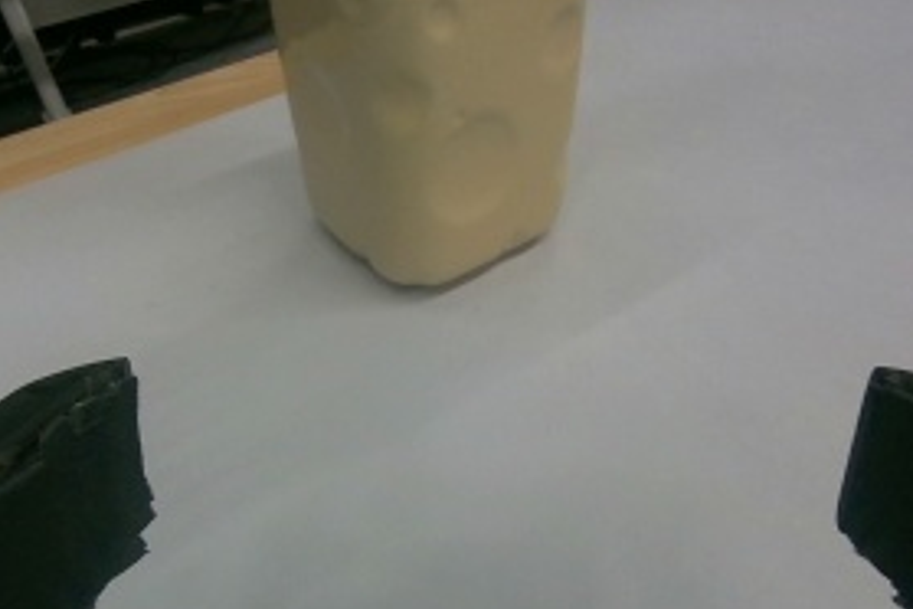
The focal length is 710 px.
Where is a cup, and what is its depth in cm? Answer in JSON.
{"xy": [436, 119], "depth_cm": 20.9}
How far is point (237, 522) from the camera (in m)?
0.20
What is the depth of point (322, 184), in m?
0.26
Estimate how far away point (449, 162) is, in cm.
22.1
